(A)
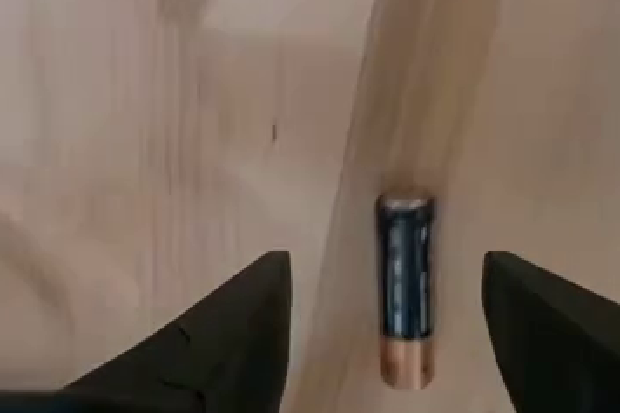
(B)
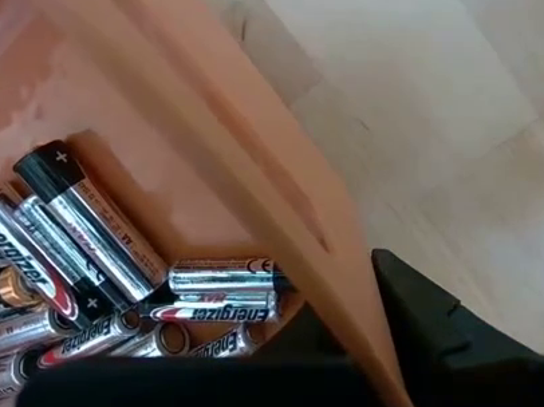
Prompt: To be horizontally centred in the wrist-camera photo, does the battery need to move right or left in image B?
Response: Right.

